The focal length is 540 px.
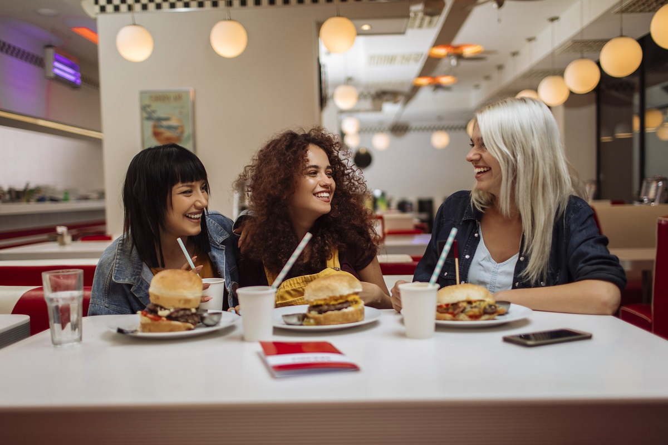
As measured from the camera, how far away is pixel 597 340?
3.84 ft

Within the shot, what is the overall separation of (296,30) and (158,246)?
428cm

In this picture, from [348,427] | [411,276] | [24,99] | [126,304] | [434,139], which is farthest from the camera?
[434,139]

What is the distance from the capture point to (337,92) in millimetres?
8367

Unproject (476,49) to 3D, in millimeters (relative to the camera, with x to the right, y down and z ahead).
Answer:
(2098, -2548, 7918)

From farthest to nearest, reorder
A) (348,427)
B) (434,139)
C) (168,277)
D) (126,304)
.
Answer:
(434,139) > (126,304) > (168,277) > (348,427)

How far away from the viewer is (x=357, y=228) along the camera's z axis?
7.09 ft

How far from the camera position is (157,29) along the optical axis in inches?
222

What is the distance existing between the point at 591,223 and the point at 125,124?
16.8ft

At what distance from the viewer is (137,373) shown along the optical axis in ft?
3.31

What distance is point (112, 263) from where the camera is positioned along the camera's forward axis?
1.75m

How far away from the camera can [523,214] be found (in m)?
1.85

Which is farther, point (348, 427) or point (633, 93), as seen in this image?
point (633, 93)

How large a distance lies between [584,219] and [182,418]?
4.63 ft

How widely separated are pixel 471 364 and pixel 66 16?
775cm

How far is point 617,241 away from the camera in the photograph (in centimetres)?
428

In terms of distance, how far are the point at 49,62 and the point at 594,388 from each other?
28.6 feet

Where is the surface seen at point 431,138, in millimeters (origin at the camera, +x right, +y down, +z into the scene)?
(3006, -2595, 16578)

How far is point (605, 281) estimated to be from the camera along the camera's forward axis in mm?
1564

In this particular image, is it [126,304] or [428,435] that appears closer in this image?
[428,435]

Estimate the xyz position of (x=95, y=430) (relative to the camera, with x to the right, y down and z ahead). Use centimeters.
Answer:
(-43, 37, 96)

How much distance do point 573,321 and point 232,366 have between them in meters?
0.86

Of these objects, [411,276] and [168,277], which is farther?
[411,276]
